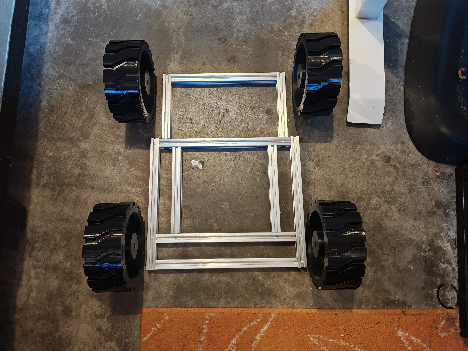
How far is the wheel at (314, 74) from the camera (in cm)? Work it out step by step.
Edge pixels: (317, 32), (317, 115)
Actual size ≈ 18.6 cm
Apparent size = 115 - 32 = 83 px
Focal length ≈ 340 px
Depth = focal length × actual size / apparent size = 340 × 18.6 / 83 = 76.2 cm
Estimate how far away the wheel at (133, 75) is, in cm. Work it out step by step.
Edge pixels: (129, 39), (129, 121)
Actual size ≈ 18.2 cm
Apparent size = 121 - 39 = 82 px
Depth = focal length × actual size / apparent size = 340 × 18.2 / 82 = 75.5 cm
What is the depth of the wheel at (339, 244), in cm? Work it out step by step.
Edge pixels: (336, 200), (336, 289)
Actual size ≈ 17.9 cm
Apparent size = 289 - 200 = 89 px
Depth = focal length × actual size / apparent size = 340 × 17.9 / 89 = 68.4 cm
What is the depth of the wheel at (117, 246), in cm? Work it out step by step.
Edge pixels: (113, 202), (113, 291)
Actual size ≈ 17.9 cm
Apparent size = 291 - 202 = 89 px
Depth = focal length × actual size / apparent size = 340 × 17.9 / 89 = 68.4 cm
